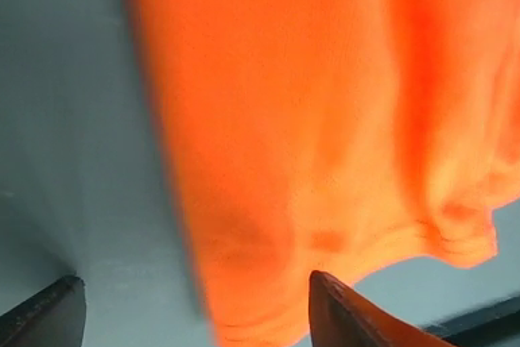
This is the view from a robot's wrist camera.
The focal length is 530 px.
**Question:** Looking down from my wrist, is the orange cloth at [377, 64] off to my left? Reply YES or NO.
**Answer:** NO

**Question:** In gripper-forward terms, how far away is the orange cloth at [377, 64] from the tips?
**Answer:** 0.052 meters

